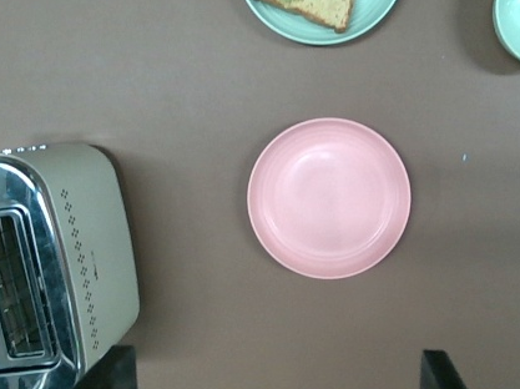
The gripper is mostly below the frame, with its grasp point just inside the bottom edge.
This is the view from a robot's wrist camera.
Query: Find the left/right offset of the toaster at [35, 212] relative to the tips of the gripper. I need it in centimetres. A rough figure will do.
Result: left: 24 cm
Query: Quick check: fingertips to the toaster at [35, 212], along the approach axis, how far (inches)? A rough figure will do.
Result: about 11 in
